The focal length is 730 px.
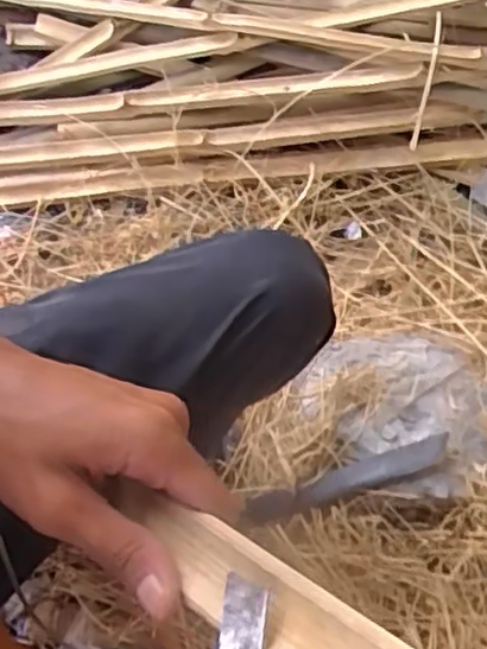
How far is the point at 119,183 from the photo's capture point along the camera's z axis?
99.8 cm

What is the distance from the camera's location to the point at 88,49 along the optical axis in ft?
3.399

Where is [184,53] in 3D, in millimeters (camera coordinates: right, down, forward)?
(-85, -393, 1023)

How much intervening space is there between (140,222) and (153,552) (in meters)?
0.718

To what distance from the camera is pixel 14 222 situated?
99.0 cm

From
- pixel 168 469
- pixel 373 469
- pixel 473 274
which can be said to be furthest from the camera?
pixel 473 274

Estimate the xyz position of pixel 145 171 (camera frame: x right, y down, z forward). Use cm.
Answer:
(-13.7, -21.4, 99.9)

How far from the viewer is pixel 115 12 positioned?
103.8cm

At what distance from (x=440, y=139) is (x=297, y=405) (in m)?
0.447

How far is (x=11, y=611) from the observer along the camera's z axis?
0.832 meters

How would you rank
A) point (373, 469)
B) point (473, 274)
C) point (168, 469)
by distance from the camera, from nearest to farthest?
point (168, 469)
point (373, 469)
point (473, 274)

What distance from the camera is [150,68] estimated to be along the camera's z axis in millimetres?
1029

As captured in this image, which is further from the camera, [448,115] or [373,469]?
[448,115]

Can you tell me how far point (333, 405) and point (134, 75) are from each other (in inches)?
21.91

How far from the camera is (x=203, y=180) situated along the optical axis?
99.3 centimetres

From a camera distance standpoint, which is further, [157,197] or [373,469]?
[157,197]

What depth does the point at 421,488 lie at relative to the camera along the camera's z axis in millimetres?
821

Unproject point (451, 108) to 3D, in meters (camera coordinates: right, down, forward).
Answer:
(0.292, -0.302, 0.994)

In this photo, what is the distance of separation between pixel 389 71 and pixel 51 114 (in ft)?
1.577

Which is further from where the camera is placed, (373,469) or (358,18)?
(358,18)

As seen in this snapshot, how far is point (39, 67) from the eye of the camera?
3.380ft

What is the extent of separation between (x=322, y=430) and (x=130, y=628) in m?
0.286

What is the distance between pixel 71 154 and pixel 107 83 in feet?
0.423
